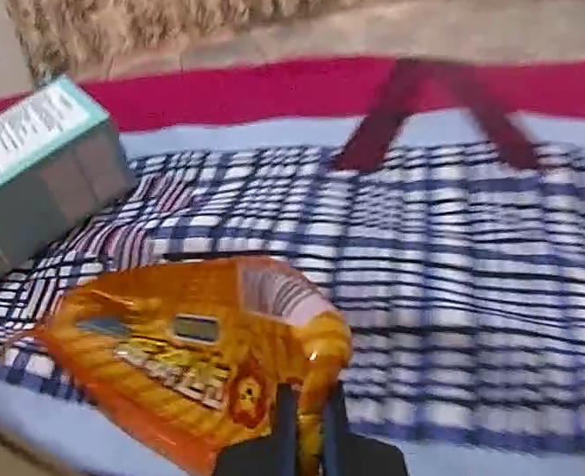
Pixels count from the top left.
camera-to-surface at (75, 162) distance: 23.1cm
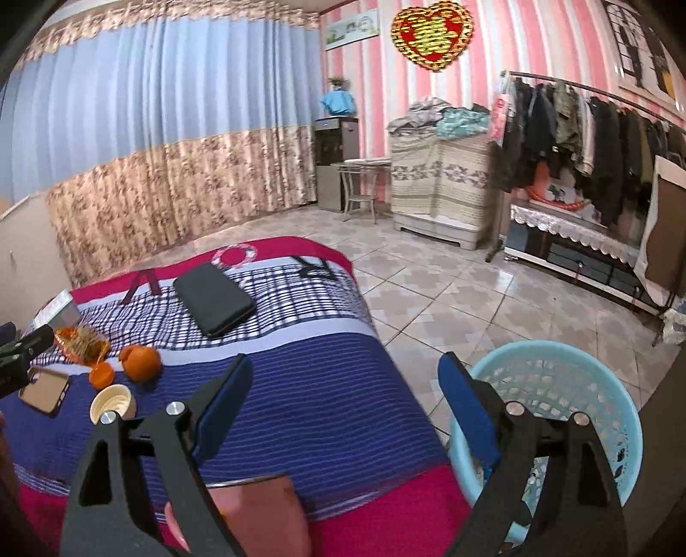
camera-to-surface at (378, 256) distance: 172.2cm
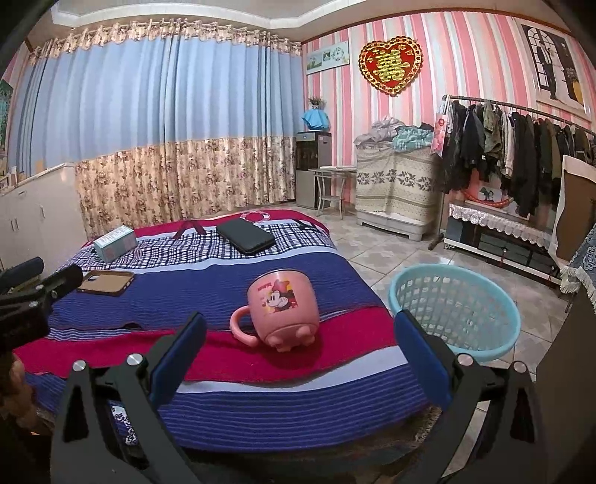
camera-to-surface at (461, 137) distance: 127.8cm
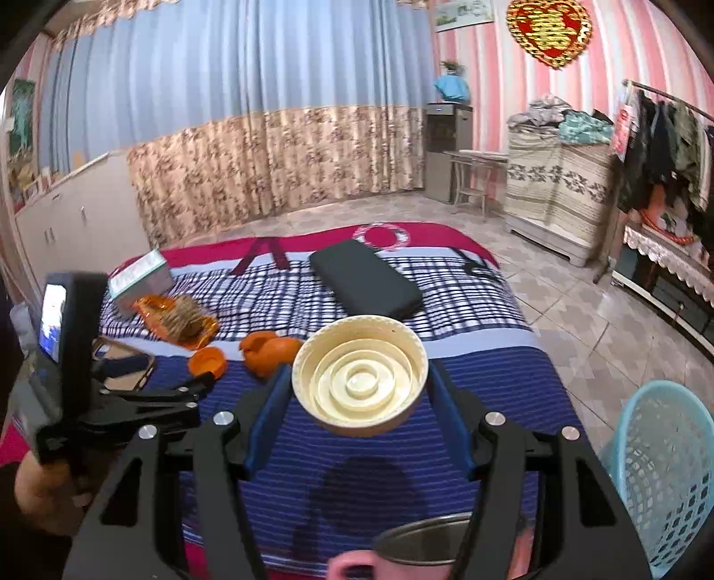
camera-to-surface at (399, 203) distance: 253.8cm
